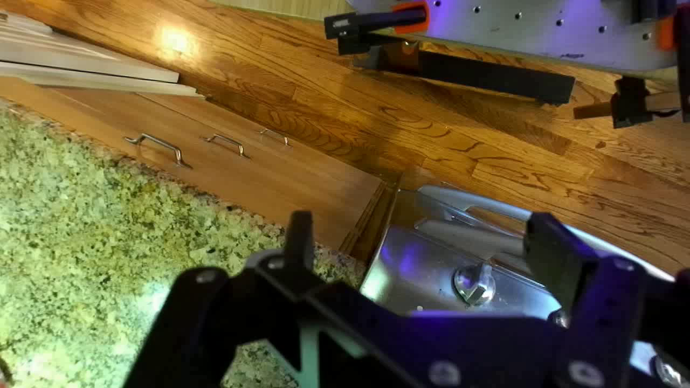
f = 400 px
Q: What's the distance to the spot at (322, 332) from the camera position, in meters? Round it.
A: around 0.09 metres
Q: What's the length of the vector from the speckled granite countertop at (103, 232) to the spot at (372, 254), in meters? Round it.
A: around 0.38 metres
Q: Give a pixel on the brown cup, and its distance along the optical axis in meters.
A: brown cup not found
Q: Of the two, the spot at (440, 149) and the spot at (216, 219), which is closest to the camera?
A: the spot at (216, 219)
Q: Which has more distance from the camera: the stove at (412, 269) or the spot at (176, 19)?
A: the spot at (176, 19)
